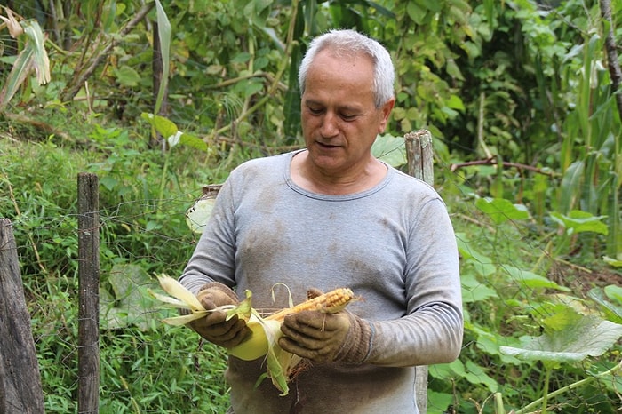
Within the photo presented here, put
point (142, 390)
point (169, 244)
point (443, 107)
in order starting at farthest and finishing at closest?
point (443, 107)
point (169, 244)
point (142, 390)

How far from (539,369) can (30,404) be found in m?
2.83

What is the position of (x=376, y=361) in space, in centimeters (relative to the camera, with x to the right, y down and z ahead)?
(16, 37, 202)

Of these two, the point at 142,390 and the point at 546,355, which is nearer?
the point at 546,355

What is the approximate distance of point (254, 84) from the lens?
17.5 ft

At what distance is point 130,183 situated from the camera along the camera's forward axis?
13.8 ft

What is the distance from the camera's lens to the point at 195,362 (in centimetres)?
365

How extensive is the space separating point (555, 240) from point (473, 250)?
5.15 feet

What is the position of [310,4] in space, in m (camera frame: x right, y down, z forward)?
(0.00, -1.23, 5.05)

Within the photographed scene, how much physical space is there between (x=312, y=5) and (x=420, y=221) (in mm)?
3094

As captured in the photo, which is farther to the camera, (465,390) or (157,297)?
(465,390)

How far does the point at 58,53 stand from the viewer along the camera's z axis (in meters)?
5.39

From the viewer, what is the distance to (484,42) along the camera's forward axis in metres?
7.97

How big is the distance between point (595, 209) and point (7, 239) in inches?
176

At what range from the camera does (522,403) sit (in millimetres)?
4062

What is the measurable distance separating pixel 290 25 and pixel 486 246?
1.87 metres

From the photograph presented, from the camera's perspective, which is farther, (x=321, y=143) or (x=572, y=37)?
(x=572, y=37)

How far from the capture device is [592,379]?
3416 millimetres

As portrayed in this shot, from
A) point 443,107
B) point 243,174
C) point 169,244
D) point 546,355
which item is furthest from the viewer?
point 443,107

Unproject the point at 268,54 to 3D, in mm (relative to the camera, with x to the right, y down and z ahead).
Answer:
(-285, -1028, 5605)

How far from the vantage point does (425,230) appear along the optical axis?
222 cm

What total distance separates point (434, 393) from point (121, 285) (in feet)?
4.81

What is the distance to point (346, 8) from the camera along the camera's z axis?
5.45m
